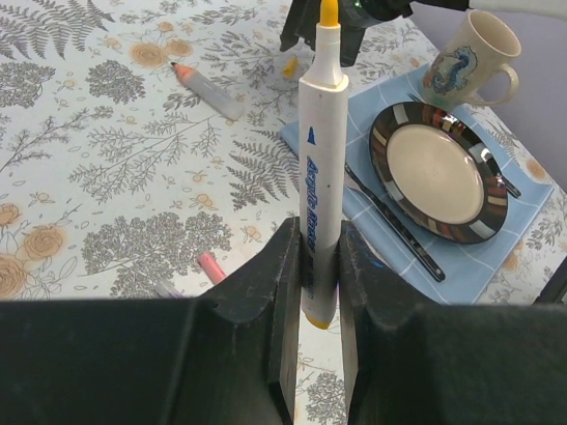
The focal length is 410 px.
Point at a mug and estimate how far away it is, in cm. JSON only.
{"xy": [482, 49], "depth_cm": 55.5}
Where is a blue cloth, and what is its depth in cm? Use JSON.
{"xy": [469, 266], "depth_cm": 50.5}
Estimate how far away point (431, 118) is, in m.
0.603
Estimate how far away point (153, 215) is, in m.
0.391
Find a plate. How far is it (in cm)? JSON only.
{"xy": [436, 168], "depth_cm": 57.1}
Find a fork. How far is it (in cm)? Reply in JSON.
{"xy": [436, 275], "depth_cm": 47.9}
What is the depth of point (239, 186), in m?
0.445
